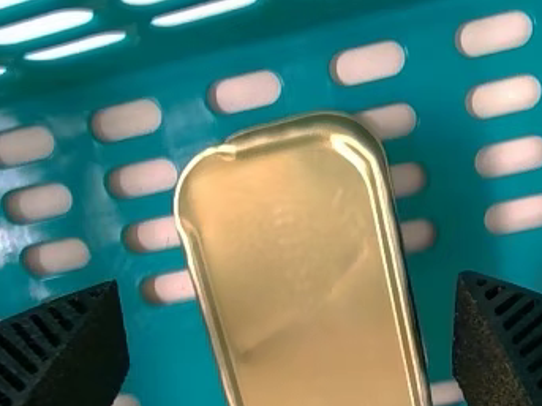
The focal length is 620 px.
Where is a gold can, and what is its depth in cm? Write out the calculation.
Pixel: (285, 215)
Edges: (209, 329), (409, 289)
Size in the image = sqrt((409 - 209)^2 + (329 - 289)^2) = 204 px
Actual size: about 5.0 cm
Distance from the camera = focal length * actual size / size in the image = 620 * 5.0 / 204 = 15.2 cm
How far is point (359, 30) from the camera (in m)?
0.178
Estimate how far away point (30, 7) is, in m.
0.121
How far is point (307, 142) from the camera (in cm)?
13.8
